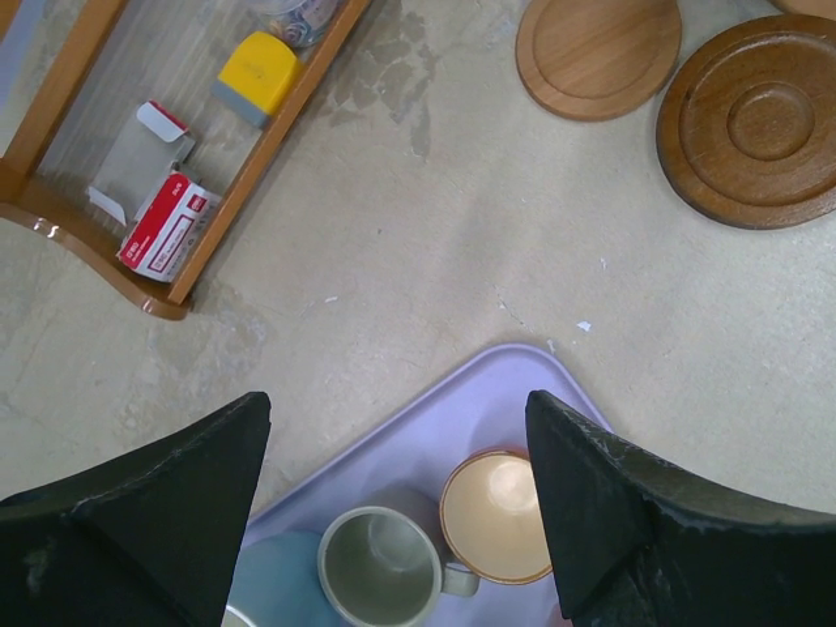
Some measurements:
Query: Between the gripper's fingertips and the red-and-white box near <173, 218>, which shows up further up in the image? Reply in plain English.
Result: In the image, the red-and-white box near <173, 218> appears further up.
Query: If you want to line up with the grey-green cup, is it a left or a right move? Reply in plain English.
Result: Hmm, left.
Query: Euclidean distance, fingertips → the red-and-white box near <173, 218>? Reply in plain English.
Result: It measures 238 millimetres.
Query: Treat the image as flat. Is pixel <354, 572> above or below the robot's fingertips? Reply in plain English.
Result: In the image, pixel <354, 572> is below the robot's fingertips.
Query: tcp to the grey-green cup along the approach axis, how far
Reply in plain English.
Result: Looks like 10 millimetres.
